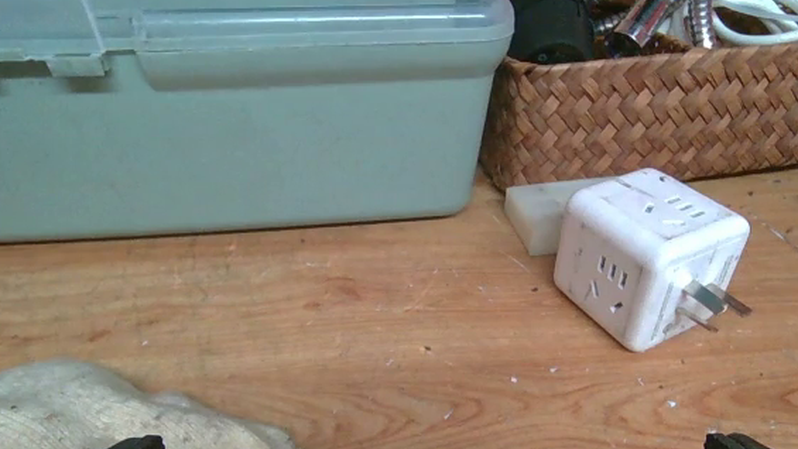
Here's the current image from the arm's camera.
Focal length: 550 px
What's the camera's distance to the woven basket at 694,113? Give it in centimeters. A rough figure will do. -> Depth: 32 cm.
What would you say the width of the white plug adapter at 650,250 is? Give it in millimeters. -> I'd estimate 84 mm.
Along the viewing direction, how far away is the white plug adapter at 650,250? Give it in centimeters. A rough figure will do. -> 21 cm.
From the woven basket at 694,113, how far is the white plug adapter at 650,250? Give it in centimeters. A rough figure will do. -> Somewhere around 16 cm.
